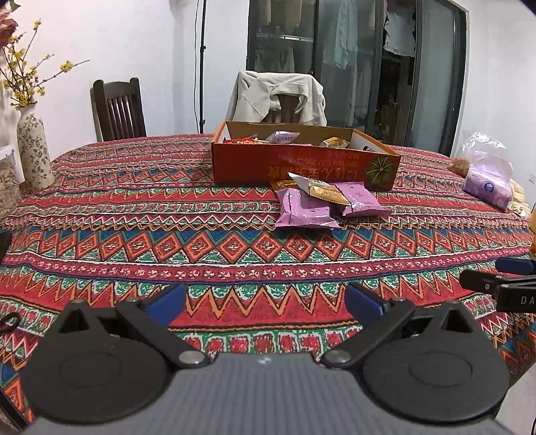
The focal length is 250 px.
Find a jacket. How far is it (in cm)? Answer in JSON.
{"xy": [278, 97], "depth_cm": 127.1}
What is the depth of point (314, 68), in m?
1.816
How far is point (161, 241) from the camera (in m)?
0.264
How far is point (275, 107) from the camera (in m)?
1.292
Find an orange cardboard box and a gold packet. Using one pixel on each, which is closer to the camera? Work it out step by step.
Orange cardboard box: pixel (302, 166), depth ≈ 38.9 cm
Gold packet: pixel (327, 191), depth ≈ 31.5 cm
Depths: 31.5 < 38.9
Closer: gold packet
